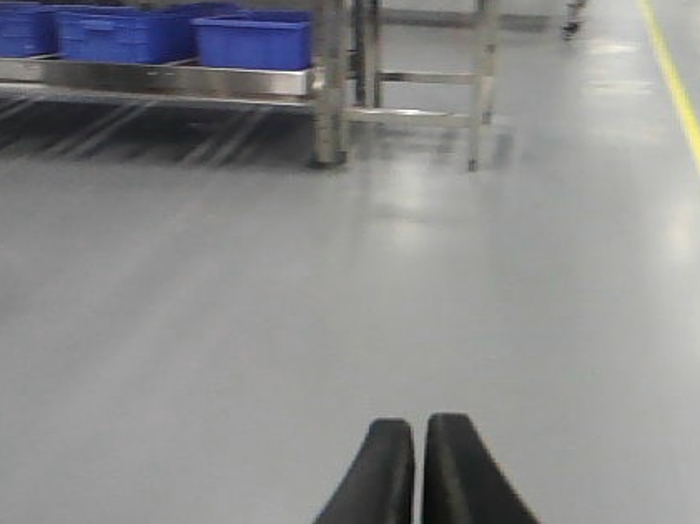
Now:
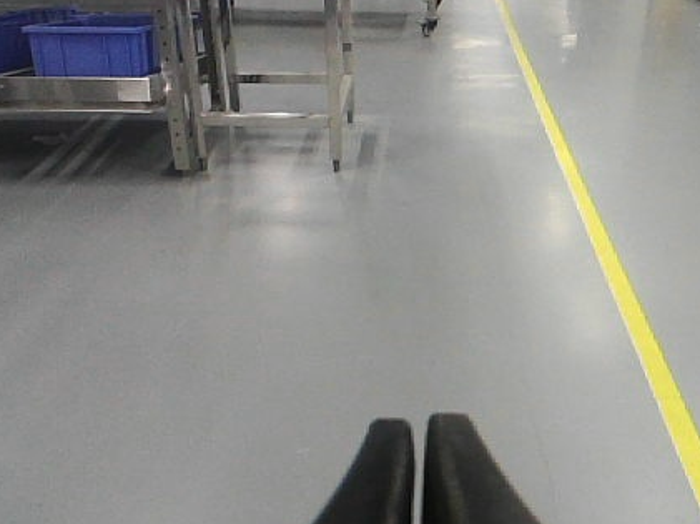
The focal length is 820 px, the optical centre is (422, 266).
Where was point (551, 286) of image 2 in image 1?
[687, 300]
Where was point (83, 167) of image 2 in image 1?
[234, 154]
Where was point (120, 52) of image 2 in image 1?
[279, 46]
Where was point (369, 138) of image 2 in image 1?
[506, 140]
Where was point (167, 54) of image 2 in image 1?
[320, 50]
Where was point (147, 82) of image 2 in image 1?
[299, 76]
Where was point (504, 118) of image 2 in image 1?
[644, 126]
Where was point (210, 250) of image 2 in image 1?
[347, 240]
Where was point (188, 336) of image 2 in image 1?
[324, 321]
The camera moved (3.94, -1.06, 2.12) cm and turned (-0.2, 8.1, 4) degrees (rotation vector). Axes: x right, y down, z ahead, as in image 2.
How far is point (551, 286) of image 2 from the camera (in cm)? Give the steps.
Match in image 1: (687, 300)
Lens distortion: small
Corrected for the turn = (687, 300) rotated by (0.2, -8.1, -4) degrees = (565, 282)
Shift in x = 565 - 551 = 14 px
Pixels from centre = 565 - 422 = 143 px
Depth = (focal length × move right - pixels from centre × move ahead) / shift = (820 × 3.94 - 143 × 2.12) / 14 = (3230.8 - 303.16) / 14 = 2927.64 / 14 = 209.1 cm
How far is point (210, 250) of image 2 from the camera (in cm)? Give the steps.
Match in image 1: (347, 240)
Lens distortion: small
Corrected for the turn = (347, 240) rotated by (0.2, -8.1, -4) degrees = (226, 246)
Shift in x = 226 - 210 = 16 px
Pixels from centre = 226 - 422 = -196 px
Depth = (focal length × move right - pixels from centre × move ahead) / shift = (820 × 3.94 - (-196) × 2.12) / 16 = (3230.8 - (-415.52)) / 16 = 3646.32 / 16 = 227.9 cm
